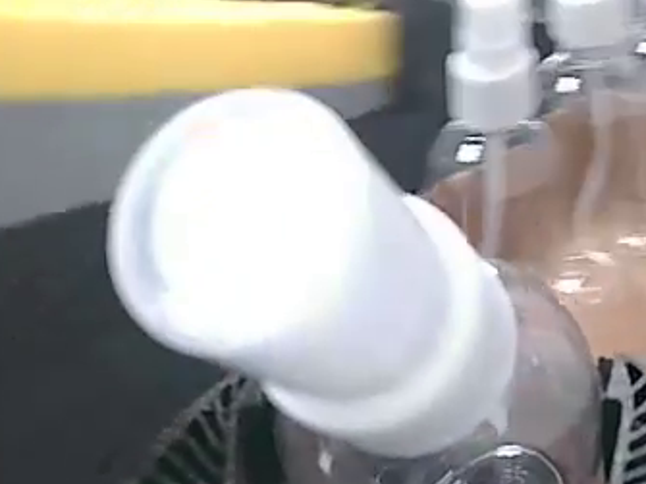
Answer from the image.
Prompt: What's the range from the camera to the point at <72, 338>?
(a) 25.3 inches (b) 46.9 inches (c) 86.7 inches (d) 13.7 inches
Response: d

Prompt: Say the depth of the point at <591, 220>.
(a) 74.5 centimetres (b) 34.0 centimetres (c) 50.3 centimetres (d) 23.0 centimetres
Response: b

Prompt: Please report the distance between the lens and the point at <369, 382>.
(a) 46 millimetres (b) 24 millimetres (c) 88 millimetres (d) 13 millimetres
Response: c

